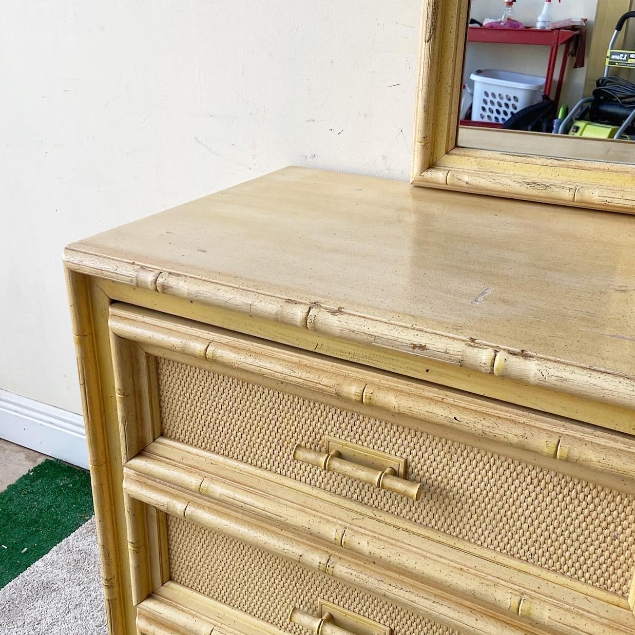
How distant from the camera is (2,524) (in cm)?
156

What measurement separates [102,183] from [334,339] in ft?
2.97

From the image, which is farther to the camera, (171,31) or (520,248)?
(171,31)

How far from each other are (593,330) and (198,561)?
567 mm

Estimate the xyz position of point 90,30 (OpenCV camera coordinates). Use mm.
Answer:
(-407, -515, 1275)

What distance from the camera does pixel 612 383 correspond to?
0.53m

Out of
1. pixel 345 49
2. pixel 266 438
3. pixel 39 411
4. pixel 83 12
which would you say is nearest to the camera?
pixel 266 438

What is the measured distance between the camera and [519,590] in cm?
65

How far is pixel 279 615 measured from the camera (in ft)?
2.77

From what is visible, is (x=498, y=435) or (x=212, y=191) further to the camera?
(x=212, y=191)

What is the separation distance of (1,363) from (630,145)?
1.52 meters

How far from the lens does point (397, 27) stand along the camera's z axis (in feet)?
3.31

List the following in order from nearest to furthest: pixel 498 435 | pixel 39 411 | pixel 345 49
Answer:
pixel 498 435
pixel 345 49
pixel 39 411

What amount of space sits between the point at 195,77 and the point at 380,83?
1.12 feet

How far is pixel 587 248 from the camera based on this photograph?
78 centimetres

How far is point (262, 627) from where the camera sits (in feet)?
2.84

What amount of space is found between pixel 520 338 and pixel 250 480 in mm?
358

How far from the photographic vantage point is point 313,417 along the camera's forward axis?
2.38ft

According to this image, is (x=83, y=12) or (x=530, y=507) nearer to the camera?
(x=530, y=507)

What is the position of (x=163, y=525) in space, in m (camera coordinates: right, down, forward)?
(-0.19, 0.26, 0.89)

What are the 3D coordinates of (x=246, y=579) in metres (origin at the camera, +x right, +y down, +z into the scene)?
(-0.09, 0.32, 0.86)

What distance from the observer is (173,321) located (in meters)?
0.76

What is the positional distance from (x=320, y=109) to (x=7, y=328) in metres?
1.03
